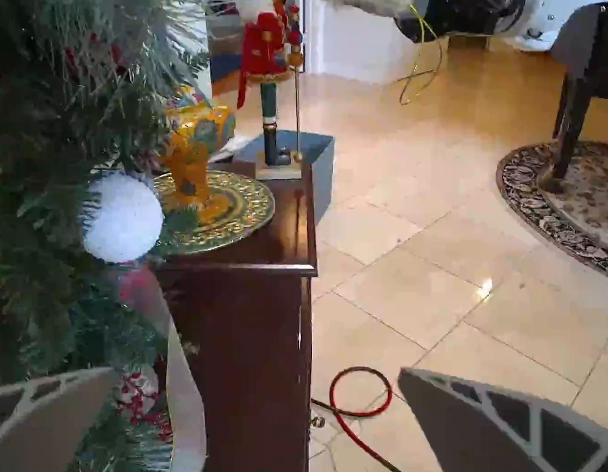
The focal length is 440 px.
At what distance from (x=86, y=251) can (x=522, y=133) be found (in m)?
3.18

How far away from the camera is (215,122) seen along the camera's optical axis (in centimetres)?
56.1

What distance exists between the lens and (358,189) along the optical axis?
2.26 m

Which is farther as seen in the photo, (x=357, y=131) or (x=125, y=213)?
(x=357, y=131)

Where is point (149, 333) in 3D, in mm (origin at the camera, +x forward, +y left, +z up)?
(371, 134, -85)

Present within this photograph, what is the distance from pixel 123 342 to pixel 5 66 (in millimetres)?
227

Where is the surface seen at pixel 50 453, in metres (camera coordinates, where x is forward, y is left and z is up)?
(0.080, 0.051, -0.045)

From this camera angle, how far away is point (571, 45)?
1936mm

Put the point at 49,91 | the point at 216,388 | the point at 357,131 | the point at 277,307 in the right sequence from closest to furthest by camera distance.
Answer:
1. the point at 49,91
2. the point at 277,307
3. the point at 216,388
4. the point at 357,131

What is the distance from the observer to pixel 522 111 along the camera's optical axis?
3378 millimetres

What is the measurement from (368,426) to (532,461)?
3.832ft

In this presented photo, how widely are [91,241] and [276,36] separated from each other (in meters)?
0.46

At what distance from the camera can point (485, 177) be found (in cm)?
238.7

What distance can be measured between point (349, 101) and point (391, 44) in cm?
73.9

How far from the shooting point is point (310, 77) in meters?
4.20

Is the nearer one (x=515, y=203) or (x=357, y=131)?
(x=515, y=203)

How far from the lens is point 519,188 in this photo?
2.28 m

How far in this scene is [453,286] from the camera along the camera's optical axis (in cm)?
162.9

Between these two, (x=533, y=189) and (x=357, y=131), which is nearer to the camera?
(x=533, y=189)

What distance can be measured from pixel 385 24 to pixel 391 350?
126.39 inches

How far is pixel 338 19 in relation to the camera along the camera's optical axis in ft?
12.74

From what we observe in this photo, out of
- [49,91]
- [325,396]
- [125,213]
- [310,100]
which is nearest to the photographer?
[49,91]

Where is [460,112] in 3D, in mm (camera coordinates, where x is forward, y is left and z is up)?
(3306, -1170, 908)
